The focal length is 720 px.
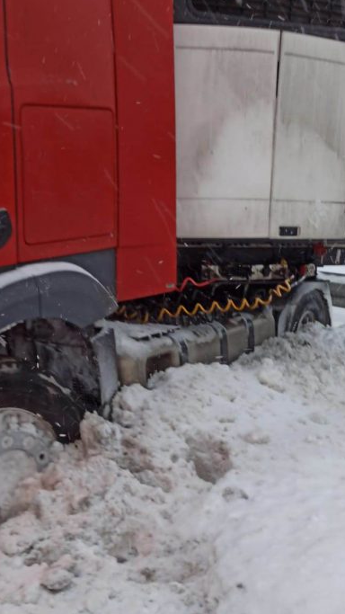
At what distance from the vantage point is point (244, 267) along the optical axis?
566 centimetres

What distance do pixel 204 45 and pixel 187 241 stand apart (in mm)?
1239

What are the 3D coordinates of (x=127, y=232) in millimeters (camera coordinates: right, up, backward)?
(-244, 396, -3907)

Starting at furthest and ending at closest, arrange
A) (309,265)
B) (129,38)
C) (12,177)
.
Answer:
(309,265) > (129,38) > (12,177)

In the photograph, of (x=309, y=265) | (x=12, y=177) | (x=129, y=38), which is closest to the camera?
(x=12, y=177)

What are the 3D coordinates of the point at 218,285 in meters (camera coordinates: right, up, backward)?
(0.37, 0.17, -5.81)

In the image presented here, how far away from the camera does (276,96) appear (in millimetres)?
5024

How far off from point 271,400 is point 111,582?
2.13 meters

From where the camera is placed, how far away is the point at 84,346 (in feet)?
12.7

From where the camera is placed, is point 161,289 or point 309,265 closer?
point 161,289

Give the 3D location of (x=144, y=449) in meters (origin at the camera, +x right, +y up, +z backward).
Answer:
(-0.16, -0.79, -3.95)

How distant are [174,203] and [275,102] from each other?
4.35ft

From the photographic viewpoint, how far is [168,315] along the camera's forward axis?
5.40 m

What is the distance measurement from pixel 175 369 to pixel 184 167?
134 cm

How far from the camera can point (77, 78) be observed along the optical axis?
11.5 ft

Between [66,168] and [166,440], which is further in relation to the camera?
[166,440]

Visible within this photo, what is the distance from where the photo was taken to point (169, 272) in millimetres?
4268

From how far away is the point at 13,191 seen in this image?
314 cm

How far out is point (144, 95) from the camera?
12.9 ft

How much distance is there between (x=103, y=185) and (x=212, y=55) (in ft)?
5.27

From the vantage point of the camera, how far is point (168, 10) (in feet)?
13.3

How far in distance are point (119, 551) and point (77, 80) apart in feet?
7.32

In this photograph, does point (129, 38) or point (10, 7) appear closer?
point (10, 7)
